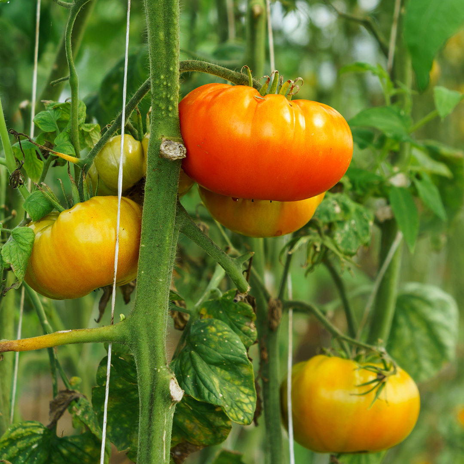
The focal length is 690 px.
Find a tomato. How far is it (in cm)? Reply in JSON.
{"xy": [262, 143], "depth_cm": 40.2}
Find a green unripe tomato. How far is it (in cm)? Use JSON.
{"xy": [112, 165], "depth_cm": 44.3}
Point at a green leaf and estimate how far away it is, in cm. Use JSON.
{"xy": [120, 401], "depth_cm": 48.0}
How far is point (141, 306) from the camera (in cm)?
41.4
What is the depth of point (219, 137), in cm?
40.4
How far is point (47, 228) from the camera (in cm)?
42.4
